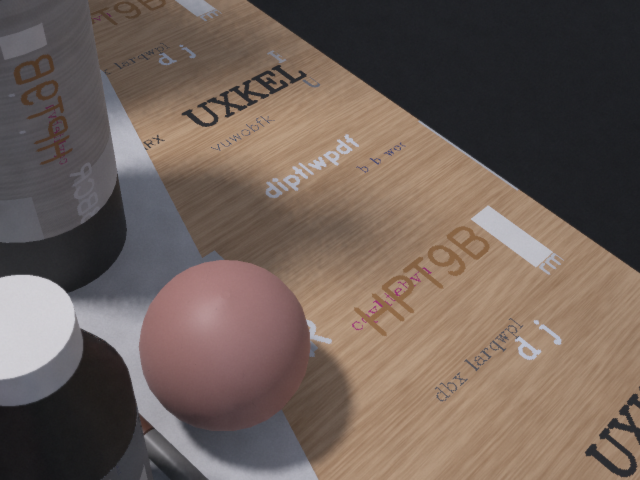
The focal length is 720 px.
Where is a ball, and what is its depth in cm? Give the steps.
Pixel: (224, 345)
Opposite edges: (139, 345), (309, 345)
Apparent size = 309 − 139 = 170 px
True size ≈ 6.3 cm
Distance from the camera = focal length × true size / apparent size = 720 × 6.3 / 170 = 26.7 cm
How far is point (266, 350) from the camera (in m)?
0.258
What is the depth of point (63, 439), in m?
0.187
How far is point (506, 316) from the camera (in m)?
0.352
